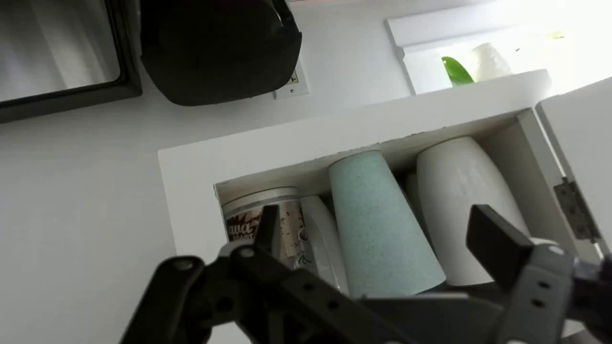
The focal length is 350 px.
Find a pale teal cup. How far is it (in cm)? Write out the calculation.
Position in the image: (377, 224)
Edge pixels: (340, 244), (412, 212)
Size in pixels = √((412 - 340)² + (244 - 212)²) = 79 px
True size ≈ 6.9 cm
Distance = focal length × true size / size in pixels = 350 × 6.9 / 79 = 30.6 cm
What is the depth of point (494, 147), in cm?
42.8
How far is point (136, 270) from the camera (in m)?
0.560
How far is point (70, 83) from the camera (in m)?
0.493
